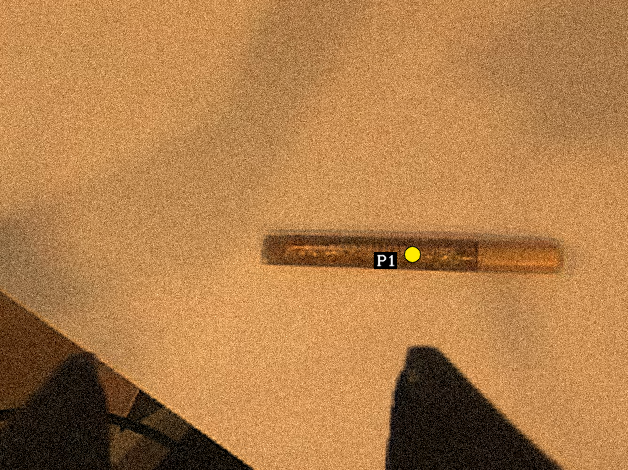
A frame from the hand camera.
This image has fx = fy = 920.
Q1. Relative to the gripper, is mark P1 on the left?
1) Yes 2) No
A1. 2) No

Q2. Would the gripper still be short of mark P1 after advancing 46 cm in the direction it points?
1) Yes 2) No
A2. 2) No

